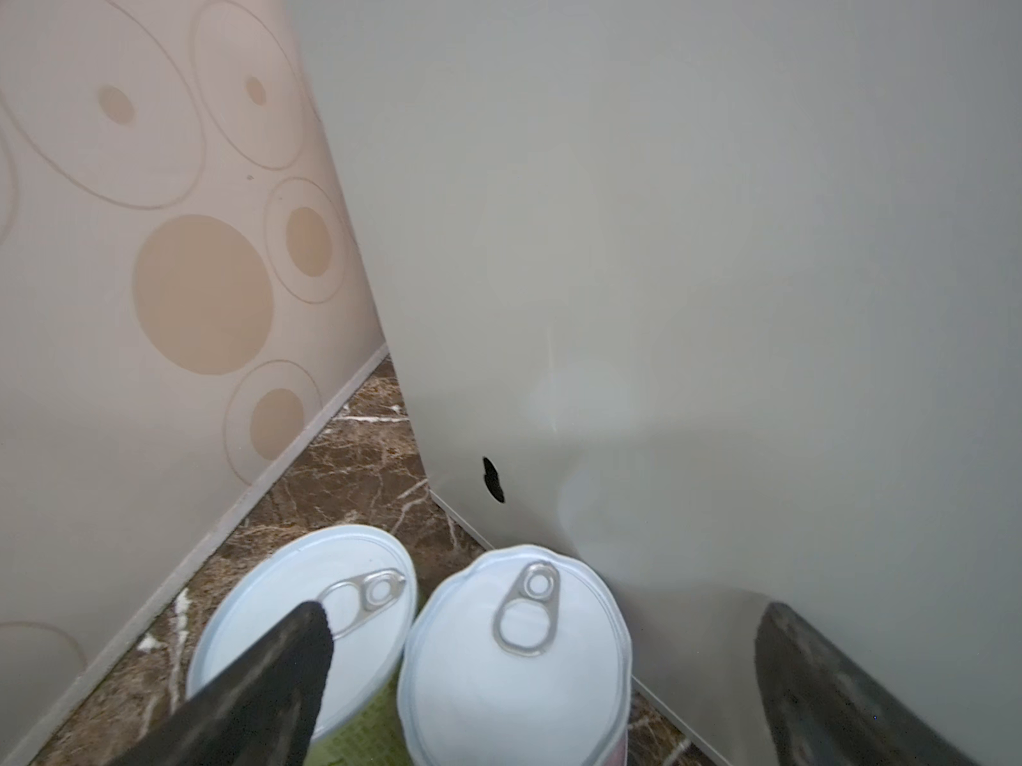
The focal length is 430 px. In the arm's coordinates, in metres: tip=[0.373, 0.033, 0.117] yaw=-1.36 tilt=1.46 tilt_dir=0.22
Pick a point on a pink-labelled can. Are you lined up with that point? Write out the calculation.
Pink-labelled can: pixel (518, 670)
Spot straight below the gripper: (551, 737)
Offset right in the image ≈ -0.011 m
Offset up in the image ≈ 0.017 m
Image right, in the arm's axes = (cos(yaw), sin(yaw)) = (cos(-1.36), sin(-1.36)) = (0.209, -0.978)
Image up, in the arm's axes = (-sin(yaw), cos(yaw)) = (0.978, 0.209)
Move = offset right × image right + offset up × image up = -0.011 × (0.209, -0.978) + 0.017 × (0.978, 0.209) = (0.014, 0.014) m
New position = tip + move = (0.373, 0.033) + (0.014, 0.014) = (0.387, 0.047) m
Length of the move = √(0.014² + 0.014²) = 0.01980 m
Lined up (within 0.02 m)? 0.01980 < 0.02, so yes
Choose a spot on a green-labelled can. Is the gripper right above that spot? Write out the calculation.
Green-labelled can: pixel (273, 595)
Spot straight below the gripper: (551, 737)
Offset right in the image ≈ -0.105 m
Offset up in the image ≈ 0.045 m
Image right, in the arm's axes = (cos(yaw), sin(yaw)) = (cos(-1.36), sin(-1.36)) = (0.209, -0.978)
Image up, in the arm's axes = (-sin(yaw), cos(yaw)) = (0.978, 0.209)
Move = offset right × image right + offset up × image up = -0.105 × (0.209, -0.978) + 0.045 × (0.978, 0.209) = (0.022, 0.112) m
New position = tip + move = (0.373, 0.033) + (0.022, 0.112) = (0.395, 0.145) m
Length of the move = √(0.022² + 0.112²) = 0.114 m
Lined up (within 0.02 m)? 0.114 ≥ 0.02, so no
